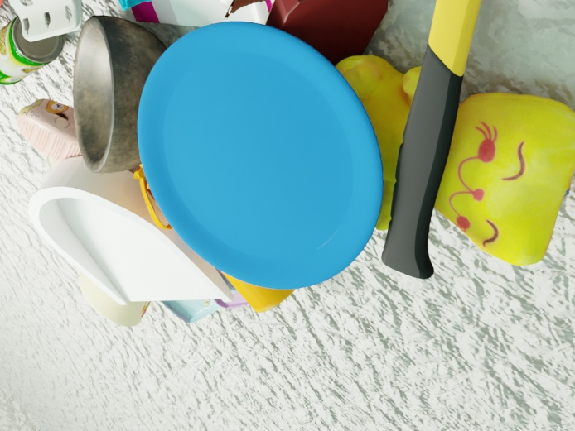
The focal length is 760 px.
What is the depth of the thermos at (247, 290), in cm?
86.2
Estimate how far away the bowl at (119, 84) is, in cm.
78.7
